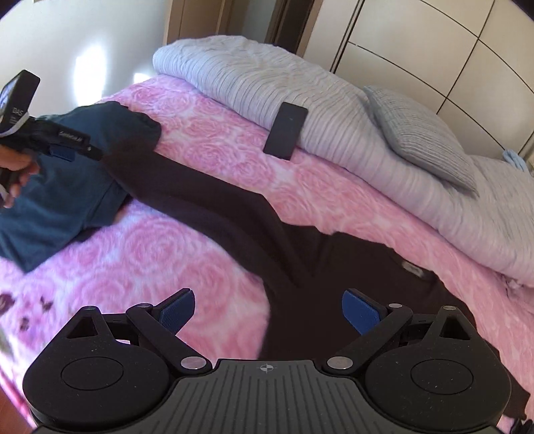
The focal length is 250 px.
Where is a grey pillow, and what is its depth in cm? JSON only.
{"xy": [421, 134], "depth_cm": 54.2}
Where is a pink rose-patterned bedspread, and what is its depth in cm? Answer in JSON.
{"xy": [134, 260], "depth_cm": 36.7}
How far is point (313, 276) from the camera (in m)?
0.404
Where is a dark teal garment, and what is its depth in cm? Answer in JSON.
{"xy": [67, 187], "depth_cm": 36.2}
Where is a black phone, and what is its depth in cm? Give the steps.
Pixel: (285, 131)
Opposite edges: (272, 125), (300, 136)
Size in the image = sqrt((300 - 272)**2 + (136 - 125)**2) = 30 px
True size ~ 7.3 cm
Distance from the camera = focal length * true size / size in the image = 250 * 7.3 / 30 = 60.8 cm
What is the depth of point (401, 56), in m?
1.174
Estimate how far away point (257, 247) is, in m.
0.407
